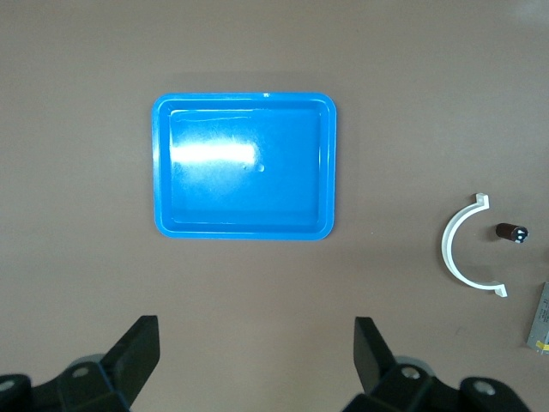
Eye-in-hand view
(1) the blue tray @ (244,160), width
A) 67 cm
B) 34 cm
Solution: B
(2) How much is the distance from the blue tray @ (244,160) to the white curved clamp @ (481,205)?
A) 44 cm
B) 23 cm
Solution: A
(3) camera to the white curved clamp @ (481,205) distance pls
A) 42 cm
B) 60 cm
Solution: B
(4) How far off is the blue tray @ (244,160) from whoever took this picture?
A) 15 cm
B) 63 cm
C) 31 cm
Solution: B
